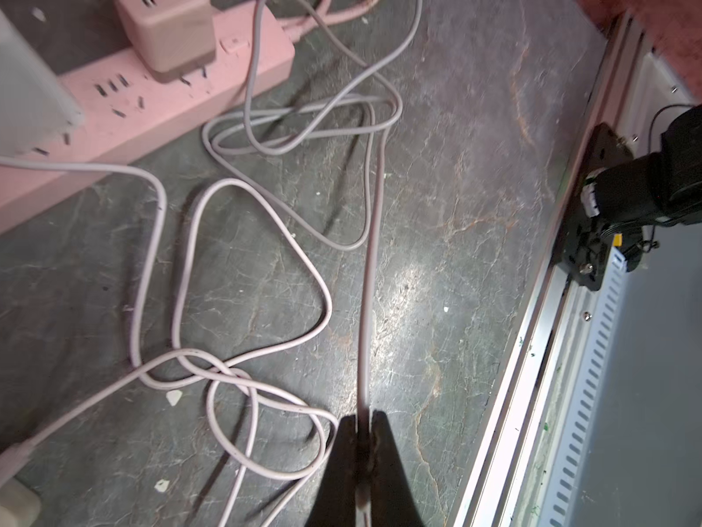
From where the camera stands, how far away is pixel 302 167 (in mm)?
238

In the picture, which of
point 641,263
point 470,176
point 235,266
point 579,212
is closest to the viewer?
point 235,266

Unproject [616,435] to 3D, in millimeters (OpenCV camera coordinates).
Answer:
(293, 177, 315)

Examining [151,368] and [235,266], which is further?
[235,266]

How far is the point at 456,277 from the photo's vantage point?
274 millimetres

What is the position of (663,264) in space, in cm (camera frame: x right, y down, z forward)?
(42.0, 0.1, 38.0)

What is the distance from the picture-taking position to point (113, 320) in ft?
0.62

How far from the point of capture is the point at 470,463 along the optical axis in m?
0.26

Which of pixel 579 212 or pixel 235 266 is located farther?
pixel 579 212

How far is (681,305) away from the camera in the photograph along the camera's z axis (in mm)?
383

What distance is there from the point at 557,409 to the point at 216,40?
41.8 centimetres

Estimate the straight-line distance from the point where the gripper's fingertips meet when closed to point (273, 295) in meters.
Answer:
0.14

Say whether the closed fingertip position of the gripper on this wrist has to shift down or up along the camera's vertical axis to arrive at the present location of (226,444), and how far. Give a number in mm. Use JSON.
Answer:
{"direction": "down", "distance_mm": 53}

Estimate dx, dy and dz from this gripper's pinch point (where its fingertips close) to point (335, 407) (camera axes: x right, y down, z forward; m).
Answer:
(-0.015, 0.052, 0.130)

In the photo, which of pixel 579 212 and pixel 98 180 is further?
pixel 579 212

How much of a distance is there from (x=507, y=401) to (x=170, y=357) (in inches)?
11.16

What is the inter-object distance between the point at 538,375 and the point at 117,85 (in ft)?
1.31

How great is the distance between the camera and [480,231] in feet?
0.95

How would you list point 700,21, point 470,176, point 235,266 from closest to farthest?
point 235,266, point 470,176, point 700,21

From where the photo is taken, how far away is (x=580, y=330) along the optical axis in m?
0.32

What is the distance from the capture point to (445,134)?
289 millimetres

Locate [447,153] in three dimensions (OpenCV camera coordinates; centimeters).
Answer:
(9.5, -10.2, 28.7)

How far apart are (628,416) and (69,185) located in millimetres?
540

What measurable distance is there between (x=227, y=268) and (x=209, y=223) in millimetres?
32

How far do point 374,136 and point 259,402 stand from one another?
218 mm

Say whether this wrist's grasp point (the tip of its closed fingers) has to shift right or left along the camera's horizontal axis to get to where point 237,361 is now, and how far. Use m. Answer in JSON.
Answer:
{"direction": "left", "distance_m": 0.081}

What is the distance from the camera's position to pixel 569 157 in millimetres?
348
